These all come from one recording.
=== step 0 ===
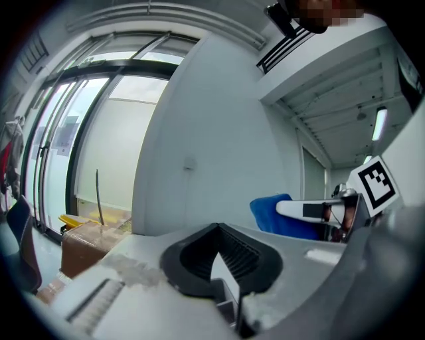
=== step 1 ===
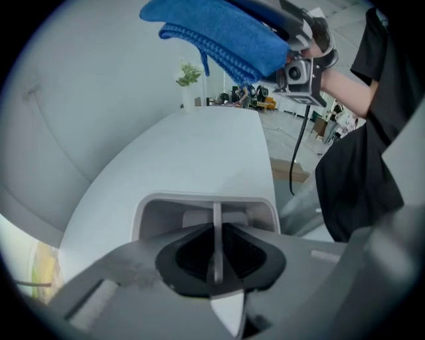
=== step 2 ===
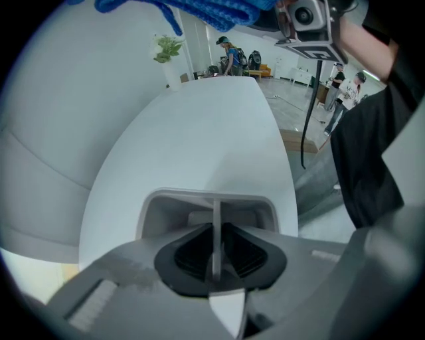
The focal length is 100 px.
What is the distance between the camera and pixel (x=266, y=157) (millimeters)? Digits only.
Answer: 206
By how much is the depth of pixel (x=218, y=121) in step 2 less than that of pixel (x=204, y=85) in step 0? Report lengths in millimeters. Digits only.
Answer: 550
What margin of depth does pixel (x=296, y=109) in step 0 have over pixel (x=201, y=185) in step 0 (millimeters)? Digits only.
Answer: 547
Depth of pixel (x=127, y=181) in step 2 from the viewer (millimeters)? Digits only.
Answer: 225
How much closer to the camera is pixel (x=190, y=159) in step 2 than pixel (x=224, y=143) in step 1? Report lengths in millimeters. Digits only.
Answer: 131
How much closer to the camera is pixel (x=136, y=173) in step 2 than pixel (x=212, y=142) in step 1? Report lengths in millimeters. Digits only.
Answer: 127
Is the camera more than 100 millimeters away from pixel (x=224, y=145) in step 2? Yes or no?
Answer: Yes
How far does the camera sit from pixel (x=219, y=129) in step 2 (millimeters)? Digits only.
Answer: 261
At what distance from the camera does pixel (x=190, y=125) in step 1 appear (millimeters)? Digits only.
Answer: 453
